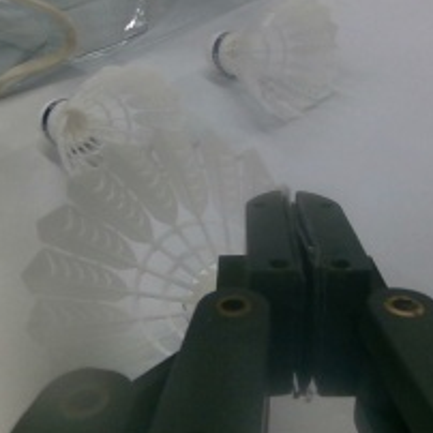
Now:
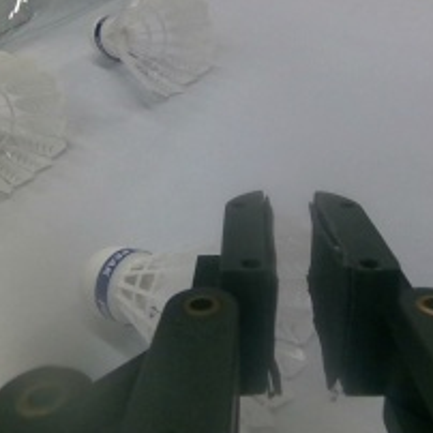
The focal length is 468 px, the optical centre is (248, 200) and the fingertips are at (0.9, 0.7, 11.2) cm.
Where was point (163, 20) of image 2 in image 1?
[286, 40]
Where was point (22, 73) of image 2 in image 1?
[145, 88]
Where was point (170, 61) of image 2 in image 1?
[288, 82]
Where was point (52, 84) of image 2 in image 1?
[174, 101]
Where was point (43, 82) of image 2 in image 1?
[166, 98]
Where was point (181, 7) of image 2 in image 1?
[306, 28]
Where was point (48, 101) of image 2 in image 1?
[167, 118]
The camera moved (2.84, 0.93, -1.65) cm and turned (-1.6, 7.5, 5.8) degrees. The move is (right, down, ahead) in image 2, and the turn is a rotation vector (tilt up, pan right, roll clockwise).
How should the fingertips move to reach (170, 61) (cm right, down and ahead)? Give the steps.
In image 1: (288, 82)
Lens distortion: small
Corrected for the turn = (288, 82) rotated by (1.6, -7.5, -5.8) degrees = (214, 68)
Disparity in x = 214 - 170 = 44 px
Pixels from centre = 214 - 248 = -34 px
Depth = (focal length · move right - pixels from centre · move ahead) / disparity = (468 · 2.84 - (-34) · (-1.65)) / 44 = (1329.12 - 56.1) / 44 = 1273.02 / 44 = 28.9 cm
Right of the camera = (x - centre x) · depth / focal length = (170 - 248) · 28.9 / 468 = -4.8 cm
Down from the camera = (y - centre y) · depth / focal length = (61 - 200) · 28.9 / 468 = -8.6 cm
From the fingertips = (right, down, depth) - fingertips = (-4.8, -8.6, 28.9) - (0.9, 0.7, 11.2) = (-5.7, -9.3, 17.7) cm
Between the fingers? no
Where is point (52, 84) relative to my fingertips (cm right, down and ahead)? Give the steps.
In image 1: (174, 101)
Lens distortion: small
Corrected for the turn = (174, 101) rotated by (1.6, -7.5, -5.8) degrees = (98, 95)
Disparity in x = 98 - 52 = 46 px
Pixels from centre = 98 - 248 = -150 px
Depth = (focal length · move right - pixels from centre · move ahead) / disparity = (468 · 2.84 - (-150) · (-1.65)) / 46 = (1329.12 - 247.5) / 46 = 1081.62 / 46 = 23.5 cm
Right of the camera = (x - centre x) · depth / focal length = (52 - 248) · 23.5 / 468 = -9.8 cm
Down from the camera = (y - centre y) · depth / focal length = (84 - 200) · 23.5 / 468 = -5.8 cm
From the fingertips = (right, down, depth) - fingertips = (-9.8, -5.8, 23.5) - (0.9, 0.7, 11.2) = (-10.7, -6.5, 12.3) cm
Between the fingers? no
